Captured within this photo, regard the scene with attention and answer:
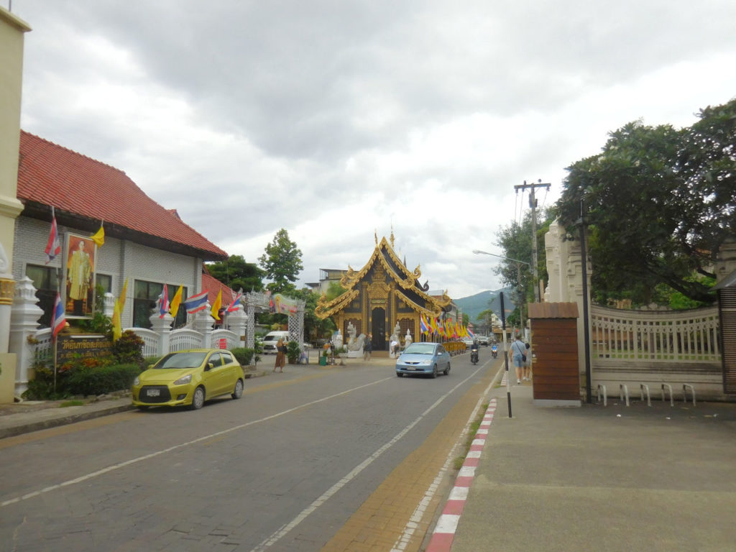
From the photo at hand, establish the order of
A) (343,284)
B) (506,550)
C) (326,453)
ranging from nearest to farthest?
(506,550), (326,453), (343,284)

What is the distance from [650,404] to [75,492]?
1167 cm

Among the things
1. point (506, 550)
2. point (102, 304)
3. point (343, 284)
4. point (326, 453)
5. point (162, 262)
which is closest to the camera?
point (506, 550)

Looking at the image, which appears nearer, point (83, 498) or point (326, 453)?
point (83, 498)

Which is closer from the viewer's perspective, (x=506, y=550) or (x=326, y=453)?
(x=506, y=550)

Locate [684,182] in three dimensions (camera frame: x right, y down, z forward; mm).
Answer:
(7169, -2107, 12625)

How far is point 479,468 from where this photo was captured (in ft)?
23.6

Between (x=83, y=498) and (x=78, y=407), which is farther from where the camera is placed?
(x=78, y=407)

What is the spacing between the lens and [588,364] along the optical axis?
13.0 m

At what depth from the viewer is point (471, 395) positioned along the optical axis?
17172 mm

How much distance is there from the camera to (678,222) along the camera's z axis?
44.4ft

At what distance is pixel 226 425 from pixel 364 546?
6.59 m

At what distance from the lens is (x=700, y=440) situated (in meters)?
8.67

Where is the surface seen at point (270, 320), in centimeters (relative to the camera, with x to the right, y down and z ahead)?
(-952, 439, 5453)

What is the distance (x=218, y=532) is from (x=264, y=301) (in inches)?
949

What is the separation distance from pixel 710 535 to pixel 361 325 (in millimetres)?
40213

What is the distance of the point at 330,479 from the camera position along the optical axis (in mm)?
6930

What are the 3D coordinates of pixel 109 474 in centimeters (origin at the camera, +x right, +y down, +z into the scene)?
(-327, 250, 705)

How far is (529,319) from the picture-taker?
13.0m

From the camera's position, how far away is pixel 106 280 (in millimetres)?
19516

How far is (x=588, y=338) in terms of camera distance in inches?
523

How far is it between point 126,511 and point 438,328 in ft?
122

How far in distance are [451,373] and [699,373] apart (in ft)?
48.0
